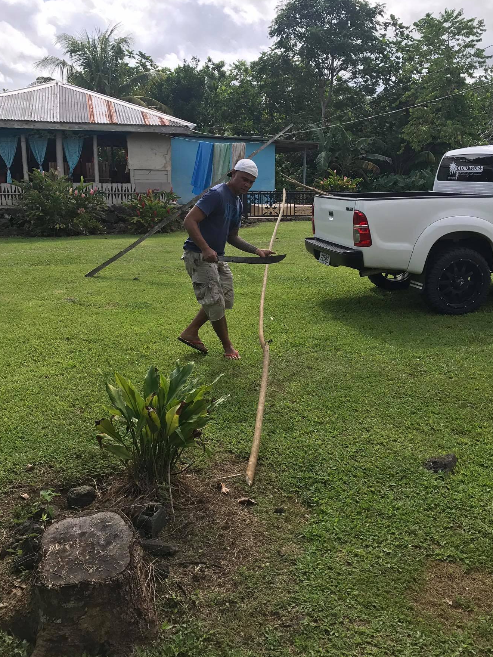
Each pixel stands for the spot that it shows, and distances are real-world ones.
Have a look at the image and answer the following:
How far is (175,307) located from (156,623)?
16.2 feet

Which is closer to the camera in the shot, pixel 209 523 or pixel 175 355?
pixel 209 523

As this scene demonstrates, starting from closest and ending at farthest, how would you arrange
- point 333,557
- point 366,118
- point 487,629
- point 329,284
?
point 487,629 → point 333,557 → point 329,284 → point 366,118

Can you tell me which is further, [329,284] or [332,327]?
[329,284]

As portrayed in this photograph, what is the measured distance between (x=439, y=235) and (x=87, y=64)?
98.6 ft

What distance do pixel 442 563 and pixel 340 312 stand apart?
4242 mm

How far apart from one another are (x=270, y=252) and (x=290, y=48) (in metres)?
31.3

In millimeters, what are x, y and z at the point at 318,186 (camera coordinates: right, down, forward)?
(2889, -5713, 22825)

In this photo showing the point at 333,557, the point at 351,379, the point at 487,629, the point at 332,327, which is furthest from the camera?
the point at 332,327

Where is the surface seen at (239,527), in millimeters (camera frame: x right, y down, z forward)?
(-34, 962, 2769)

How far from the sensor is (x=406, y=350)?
17.0 ft

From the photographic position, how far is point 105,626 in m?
2.11

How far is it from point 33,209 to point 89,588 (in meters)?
13.7

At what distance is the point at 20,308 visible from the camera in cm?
681

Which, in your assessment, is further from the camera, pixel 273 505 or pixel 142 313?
pixel 142 313

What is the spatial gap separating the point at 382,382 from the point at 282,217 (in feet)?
46.3

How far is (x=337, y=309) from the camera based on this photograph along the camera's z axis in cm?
675

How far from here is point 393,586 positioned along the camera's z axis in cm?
238

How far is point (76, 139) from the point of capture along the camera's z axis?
16.8 m

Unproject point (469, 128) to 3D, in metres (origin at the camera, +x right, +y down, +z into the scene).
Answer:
(10.45, -9.37, 26.32)

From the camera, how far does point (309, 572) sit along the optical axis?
2469 mm

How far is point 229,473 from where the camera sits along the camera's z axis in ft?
10.6

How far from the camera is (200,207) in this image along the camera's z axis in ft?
15.0
